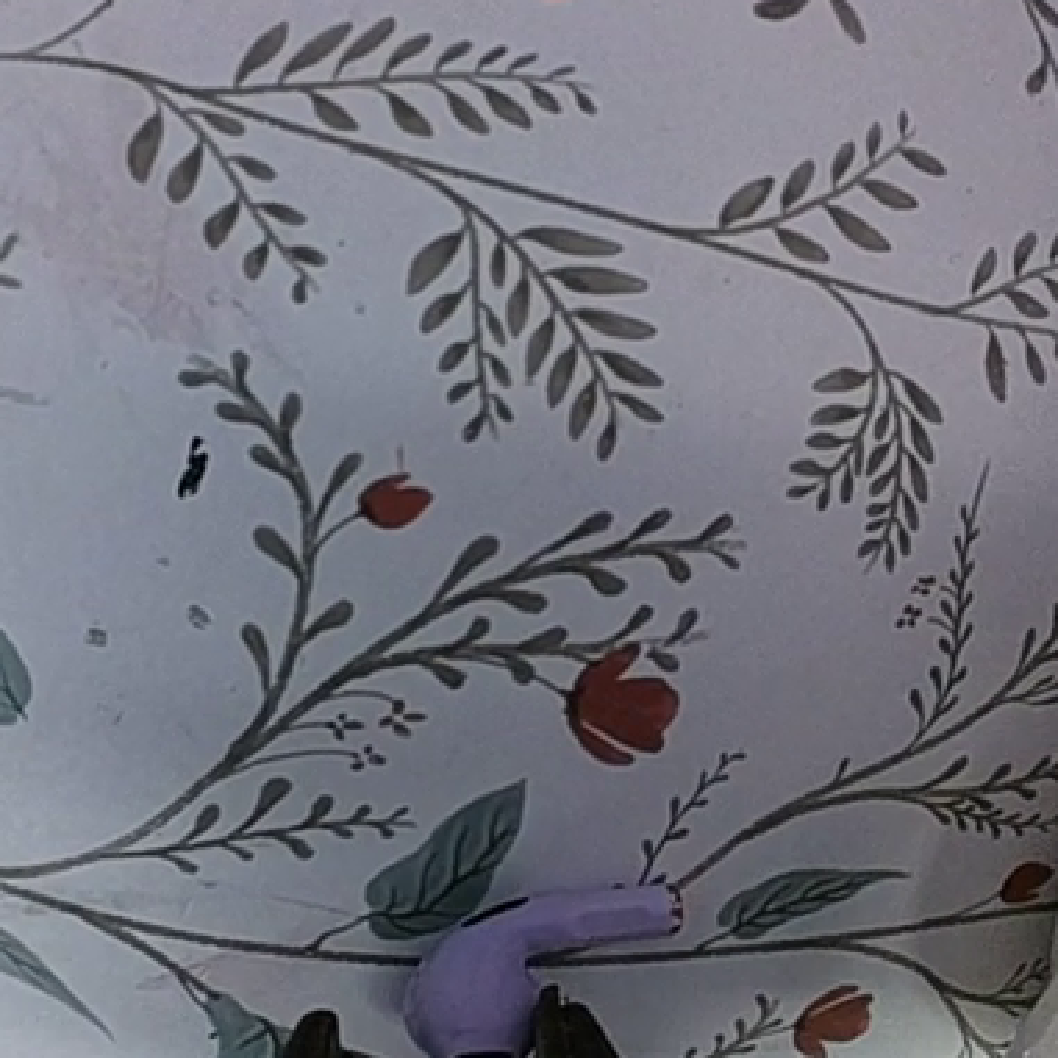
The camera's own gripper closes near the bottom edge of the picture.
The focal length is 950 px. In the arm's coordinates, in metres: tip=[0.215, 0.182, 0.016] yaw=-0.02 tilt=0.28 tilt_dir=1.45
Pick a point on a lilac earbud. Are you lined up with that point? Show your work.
Lilac earbud: at (473, 992)
Where the gripper would land: (443, 1030)
Offset right in the image ≈ 0.003 m
Offset up in the image ≈ 0.004 m
Image right, in the arm's axes = (cos(yaw), sin(yaw)) = (cos(-0.02), sin(-0.02)) = (1.000, -0.020)
Image up, in the arm's axes = (-sin(yaw), cos(yaw)) = (0.020, 1.000)
Move = offset right * image right + offset up * image up = 0.003 * (1.000, -0.020) + 0.004 * (0.020, 1.000) = (0.003, 0.004) m
New position = tip + move = (0.215, 0.182) + (0.003, 0.004) = (0.218, 0.186) m
Length of the move = sqrt(0.003^2 + 0.004^2) = 0.005 m
Lined up (within 0.02 m)? 0.005 < 0.02, so yes
